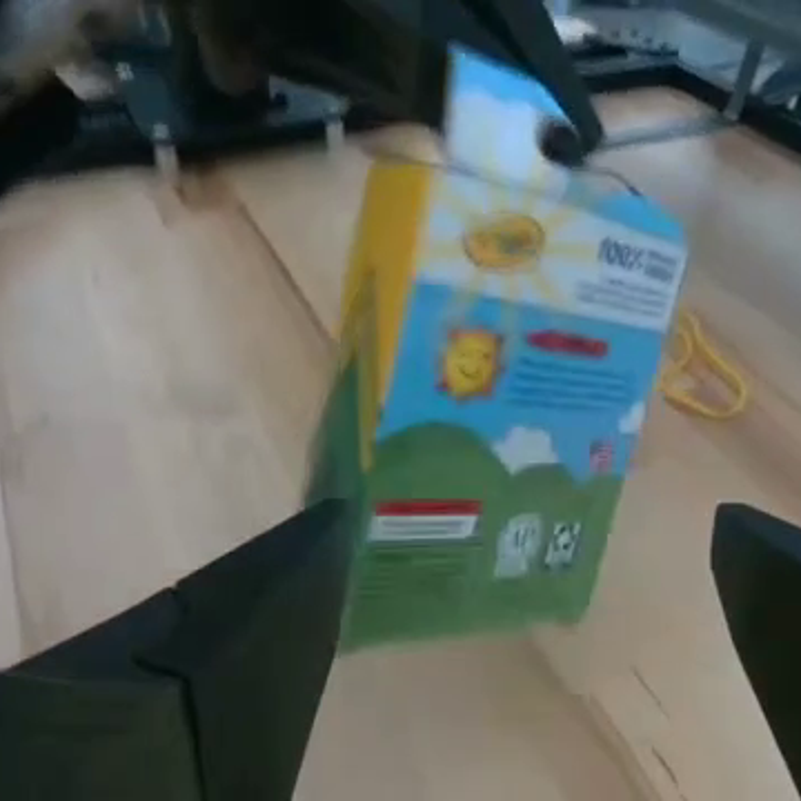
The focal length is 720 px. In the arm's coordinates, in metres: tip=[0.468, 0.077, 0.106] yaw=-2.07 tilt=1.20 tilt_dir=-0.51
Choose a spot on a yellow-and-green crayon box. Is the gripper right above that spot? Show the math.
Yellow-and-green crayon box: at (495, 412)
Going straight down, the gripper lands: below the image
Error right in the image ≈ -0.007 m
Error up in the image ≈ 0.037 m
Image right, in the arm's axes = (cos(yaw), sin(yaw)) = (cos(-2.07), sin(-2.07)) = (-0.479, -0.878)
Image up, in the arm's axes = (-sin(yaw), cos(yaw)) = (0.878, -0.479)
Move = error right × image right + error up × image up = -0.007 × (-0.479, -0.878) + 0.037 × (0.878, -0.479) = (0.036, -0.012) m
New position = tip + move = (0.468, 0.077) + (0.036, -0.012) = (0.504, 0.065) m
Distance to move = √(0.036² + (-0.012)²) = 0.038 m
Lined up (within 0.02 m)? 0.038 ≥ 0.02, so no
